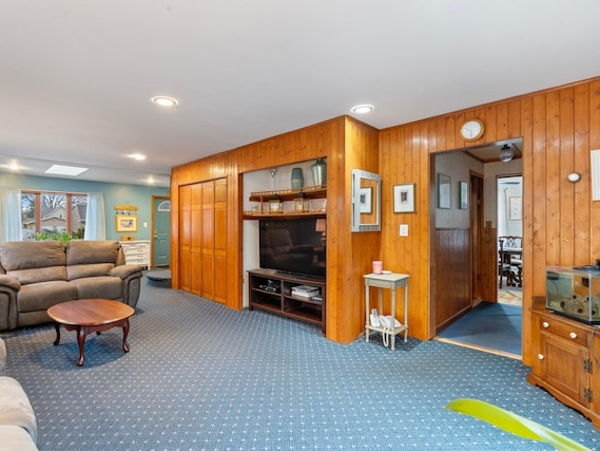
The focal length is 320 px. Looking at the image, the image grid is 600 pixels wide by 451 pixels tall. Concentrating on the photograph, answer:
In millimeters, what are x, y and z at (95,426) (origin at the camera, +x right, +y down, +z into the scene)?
(-1290, 1262, 1997)

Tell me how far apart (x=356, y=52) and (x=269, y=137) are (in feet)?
7.07

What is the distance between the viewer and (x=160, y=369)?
2.77m

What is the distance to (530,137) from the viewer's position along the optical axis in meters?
2.88

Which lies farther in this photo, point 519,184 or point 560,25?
point 519,184

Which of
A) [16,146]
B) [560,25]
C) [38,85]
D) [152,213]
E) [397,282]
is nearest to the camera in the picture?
[560,25]

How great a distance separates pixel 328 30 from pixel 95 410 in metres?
2.88

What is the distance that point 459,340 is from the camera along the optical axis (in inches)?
139

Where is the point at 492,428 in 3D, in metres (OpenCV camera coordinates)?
(1.21, 1.27, 2.08)

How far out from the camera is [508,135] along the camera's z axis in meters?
2.98

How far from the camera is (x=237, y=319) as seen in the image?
13.9ft

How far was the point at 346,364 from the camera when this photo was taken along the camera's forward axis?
2.91m

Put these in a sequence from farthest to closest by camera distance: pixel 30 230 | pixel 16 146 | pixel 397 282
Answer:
pixel 30 230
pixel 16 146
pixel 397 282

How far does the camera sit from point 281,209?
4369mm

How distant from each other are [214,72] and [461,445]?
9.56ft

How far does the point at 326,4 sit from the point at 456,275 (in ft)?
12.1

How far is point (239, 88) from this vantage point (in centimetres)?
267

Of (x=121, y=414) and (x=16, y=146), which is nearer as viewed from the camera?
(x=121, y=414)

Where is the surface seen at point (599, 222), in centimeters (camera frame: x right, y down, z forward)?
(231, -2, 257)

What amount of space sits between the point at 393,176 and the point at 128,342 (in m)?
3.42

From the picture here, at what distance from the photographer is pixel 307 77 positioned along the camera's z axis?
98.5 inches

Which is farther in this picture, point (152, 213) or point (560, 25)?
point (152, 213)

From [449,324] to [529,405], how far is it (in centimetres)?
176
